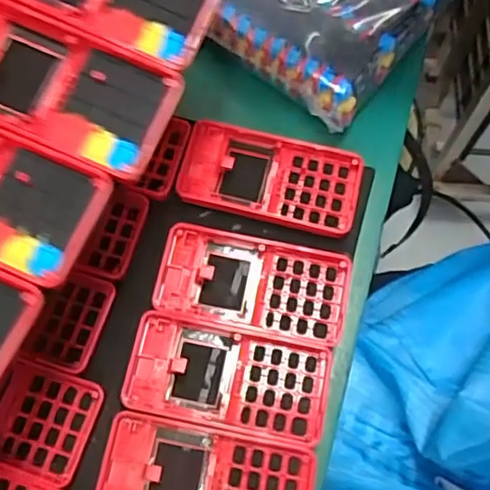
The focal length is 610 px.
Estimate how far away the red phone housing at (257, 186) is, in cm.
42.3
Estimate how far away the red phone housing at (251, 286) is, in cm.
39.5
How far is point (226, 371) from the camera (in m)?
0.37
